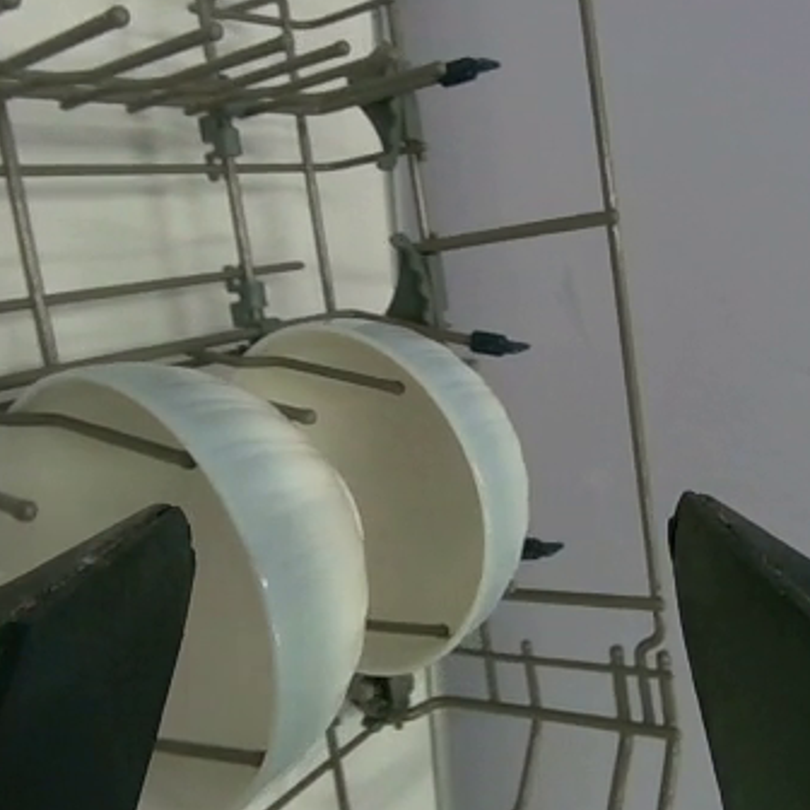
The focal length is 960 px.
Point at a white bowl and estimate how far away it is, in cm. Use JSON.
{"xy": [430, 459], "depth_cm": 29.1}
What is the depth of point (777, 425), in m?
0.453
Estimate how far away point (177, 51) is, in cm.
31.0
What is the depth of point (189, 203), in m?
0.357
